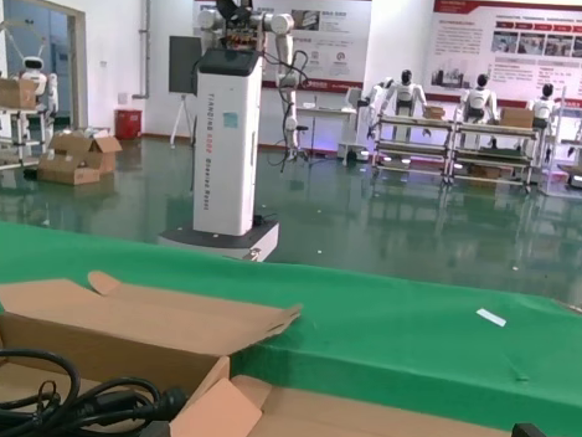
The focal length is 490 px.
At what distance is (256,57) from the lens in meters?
2.522

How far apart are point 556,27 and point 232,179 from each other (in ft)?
17.333

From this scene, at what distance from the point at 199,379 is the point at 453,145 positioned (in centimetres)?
581.6

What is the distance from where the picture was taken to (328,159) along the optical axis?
6.510 m

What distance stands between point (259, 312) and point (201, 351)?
0.193 metres

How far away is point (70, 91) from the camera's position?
6.245 metres

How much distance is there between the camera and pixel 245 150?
2.556 meters

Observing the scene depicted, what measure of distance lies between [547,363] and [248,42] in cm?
237.3

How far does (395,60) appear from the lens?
249.22 inches

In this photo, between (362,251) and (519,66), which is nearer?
(362,251)

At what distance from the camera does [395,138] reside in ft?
19.906

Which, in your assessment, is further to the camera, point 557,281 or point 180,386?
point 557,281

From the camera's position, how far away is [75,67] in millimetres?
6218

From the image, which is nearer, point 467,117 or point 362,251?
point 362,251

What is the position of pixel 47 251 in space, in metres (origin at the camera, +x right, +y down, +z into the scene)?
(-0.400, 0.054, 0.807)

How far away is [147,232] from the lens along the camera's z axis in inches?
138.32

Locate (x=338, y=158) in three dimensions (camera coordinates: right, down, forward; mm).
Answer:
(635, -802, 6523)

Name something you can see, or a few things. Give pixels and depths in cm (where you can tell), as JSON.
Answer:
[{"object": "lone cord", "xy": [17, 409]}, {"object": "narrow box", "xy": [142, 318], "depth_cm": 56.7}]
